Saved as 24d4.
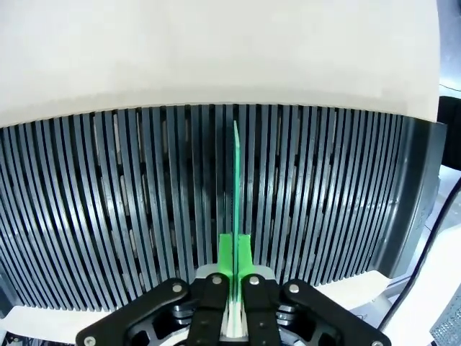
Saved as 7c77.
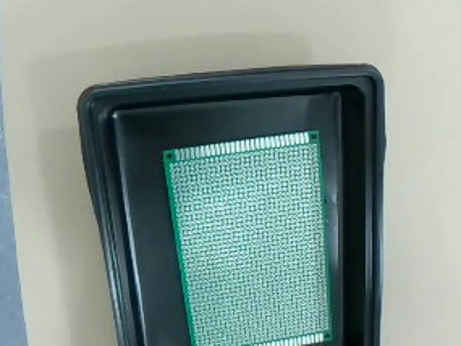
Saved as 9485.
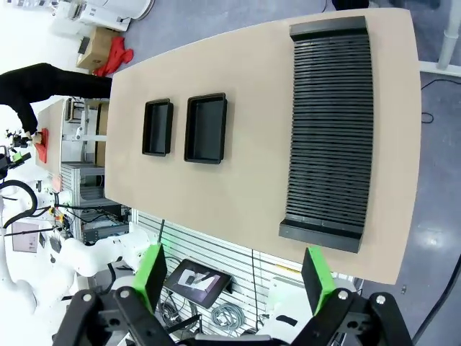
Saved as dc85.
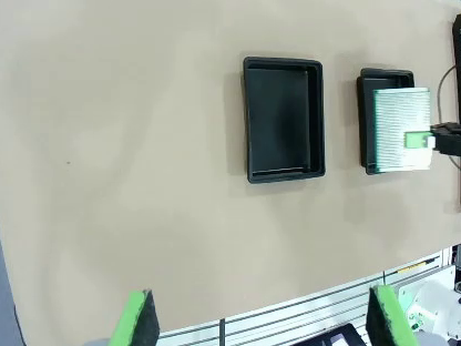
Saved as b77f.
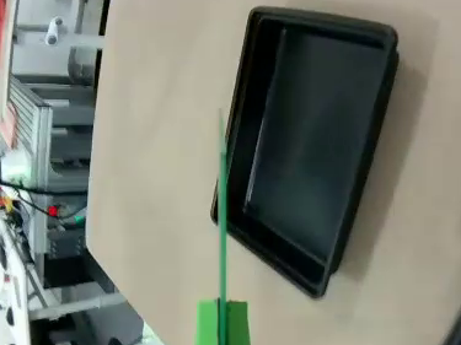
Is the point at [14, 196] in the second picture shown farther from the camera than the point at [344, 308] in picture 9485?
Yes.
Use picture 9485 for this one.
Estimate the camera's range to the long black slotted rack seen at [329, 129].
507mm.
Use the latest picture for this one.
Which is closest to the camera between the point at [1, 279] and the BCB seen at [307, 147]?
The BCB seen at [307, 147].
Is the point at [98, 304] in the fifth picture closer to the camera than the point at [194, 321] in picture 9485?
No.
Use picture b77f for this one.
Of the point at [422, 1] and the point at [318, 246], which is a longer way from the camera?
The point at [318, 246].
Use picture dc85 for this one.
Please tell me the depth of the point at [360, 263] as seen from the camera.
723mm.
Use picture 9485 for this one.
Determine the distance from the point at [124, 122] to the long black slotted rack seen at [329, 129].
839mm.
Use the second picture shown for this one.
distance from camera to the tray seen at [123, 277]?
265mm.
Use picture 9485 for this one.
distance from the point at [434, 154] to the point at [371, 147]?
957mm.
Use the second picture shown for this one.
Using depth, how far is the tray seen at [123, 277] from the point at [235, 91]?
100mm.
